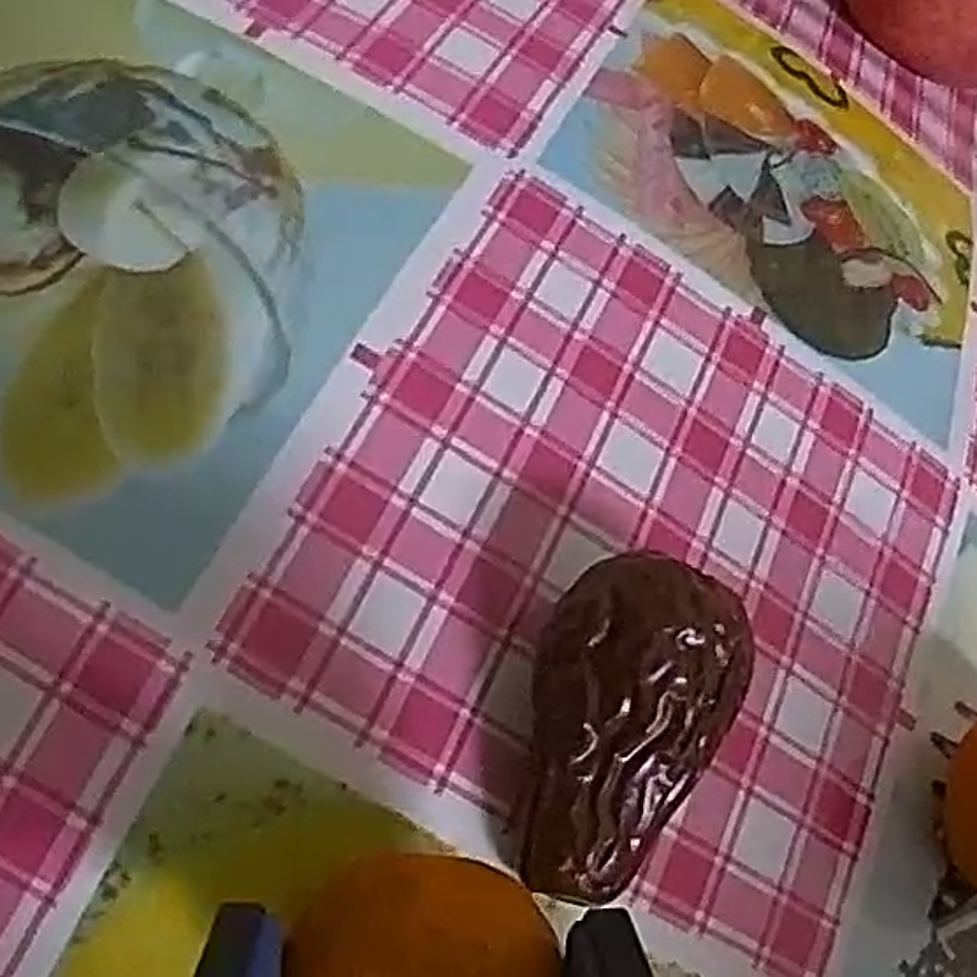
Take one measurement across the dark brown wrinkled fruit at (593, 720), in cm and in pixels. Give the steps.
Physical size ≈ 2.8 cm
Endpoints: (532, 698), (707, 763)
Size in the image = √((707 - 532)² + (763 - 698)²) = 187 px
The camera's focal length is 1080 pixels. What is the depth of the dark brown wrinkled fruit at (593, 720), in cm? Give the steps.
Depth = focal length × physical size / size in the image = 1080 × 2.8 / 187 = 16.2 cm
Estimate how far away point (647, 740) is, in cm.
15.2
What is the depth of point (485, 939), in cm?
11.8
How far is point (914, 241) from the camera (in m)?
0.248
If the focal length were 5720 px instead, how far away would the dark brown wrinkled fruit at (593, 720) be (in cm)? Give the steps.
Depth = focal length × physical size / size in the image = 5720 × 2.8 / 187 = 85.6 cm
